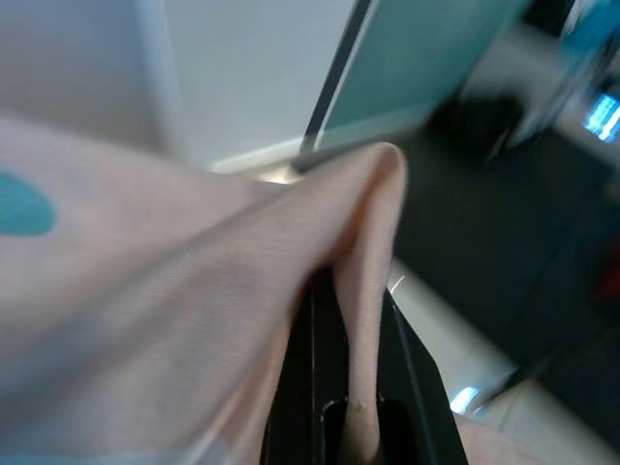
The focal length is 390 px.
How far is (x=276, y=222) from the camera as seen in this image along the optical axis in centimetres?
6.8

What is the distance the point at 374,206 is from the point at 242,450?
0.05 metres

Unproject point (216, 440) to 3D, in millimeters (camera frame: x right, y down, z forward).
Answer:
(-16, 36, 66)

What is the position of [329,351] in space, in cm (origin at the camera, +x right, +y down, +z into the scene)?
(0.4, 2.1, 6.7)

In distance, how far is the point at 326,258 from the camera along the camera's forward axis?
7.4 centimetres

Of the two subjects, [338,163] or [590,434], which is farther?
[590,434]

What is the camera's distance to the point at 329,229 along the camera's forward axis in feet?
0.23

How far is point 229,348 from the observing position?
6.5 centimetres

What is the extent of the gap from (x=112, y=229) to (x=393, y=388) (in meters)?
0.07

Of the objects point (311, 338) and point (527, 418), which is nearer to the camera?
point (311, 338)

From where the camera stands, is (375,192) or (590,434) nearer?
(375,192)

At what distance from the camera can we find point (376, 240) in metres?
0.07

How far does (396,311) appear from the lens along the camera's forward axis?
0.07 meters

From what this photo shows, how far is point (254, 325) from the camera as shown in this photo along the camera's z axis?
0.07 meters

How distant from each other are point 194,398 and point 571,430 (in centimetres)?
110.5

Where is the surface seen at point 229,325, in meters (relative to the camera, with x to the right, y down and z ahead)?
(-0.013, 0.016, 0.066)

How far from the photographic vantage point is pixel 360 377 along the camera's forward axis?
64 millimetres

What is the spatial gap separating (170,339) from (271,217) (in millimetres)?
27

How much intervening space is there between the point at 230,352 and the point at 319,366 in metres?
0.01

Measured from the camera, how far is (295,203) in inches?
2.70

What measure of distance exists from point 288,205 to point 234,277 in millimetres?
15
